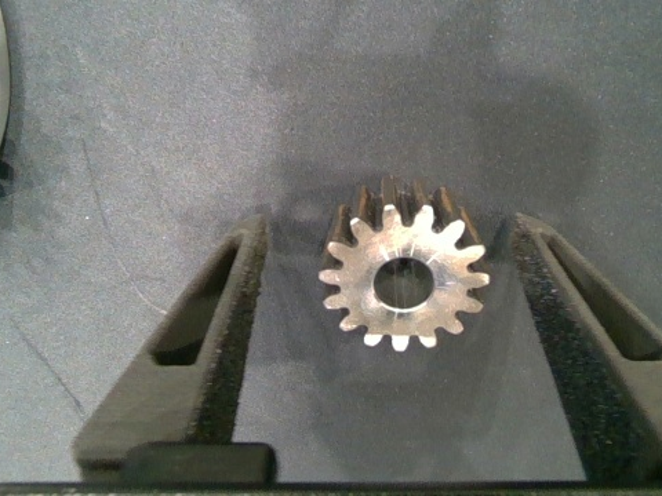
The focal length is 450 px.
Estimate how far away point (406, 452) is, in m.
0.173
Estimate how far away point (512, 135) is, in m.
0.118
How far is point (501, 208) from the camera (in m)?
0.126
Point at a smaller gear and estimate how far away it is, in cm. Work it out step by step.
Position in the image: (403, 245)
Endpoints: (326, 249), (486, 284)
Apparent size = √((486 − 326)² + (284 − 249)²) = 164 px
Physical size ≈ 4.0 cm
Depth = focal length × physical size ÷ apparent size = 450 × 4.0 ÷ 164 = 11.0 cm
